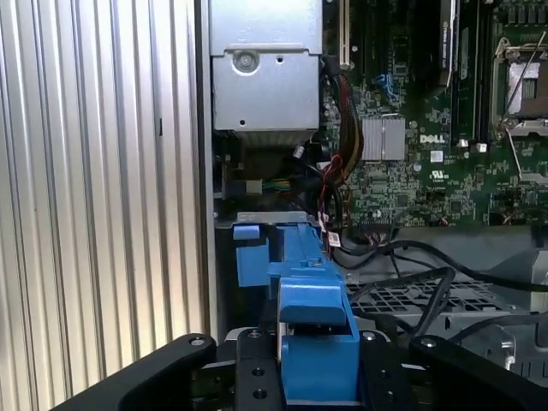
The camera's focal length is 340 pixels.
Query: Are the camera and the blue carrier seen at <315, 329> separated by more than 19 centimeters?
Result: No.
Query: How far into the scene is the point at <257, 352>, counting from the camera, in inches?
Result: 4.0 inches.
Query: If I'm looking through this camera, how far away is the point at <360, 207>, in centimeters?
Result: 35.5 centimeters.
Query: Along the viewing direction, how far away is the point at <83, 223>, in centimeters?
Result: 36.1 centimeters.
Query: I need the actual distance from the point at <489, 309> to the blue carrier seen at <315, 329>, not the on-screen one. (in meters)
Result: 0.260 meters.
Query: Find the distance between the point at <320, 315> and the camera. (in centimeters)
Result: 10.0 centimeters.
